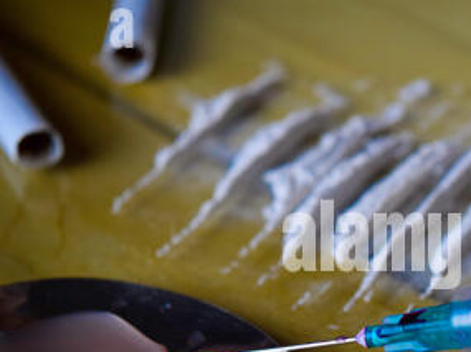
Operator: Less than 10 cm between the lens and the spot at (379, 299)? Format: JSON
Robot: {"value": false}
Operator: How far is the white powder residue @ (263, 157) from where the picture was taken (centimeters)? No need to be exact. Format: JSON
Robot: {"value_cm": 22}
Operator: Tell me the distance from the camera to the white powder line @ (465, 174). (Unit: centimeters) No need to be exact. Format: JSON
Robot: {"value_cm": 21}
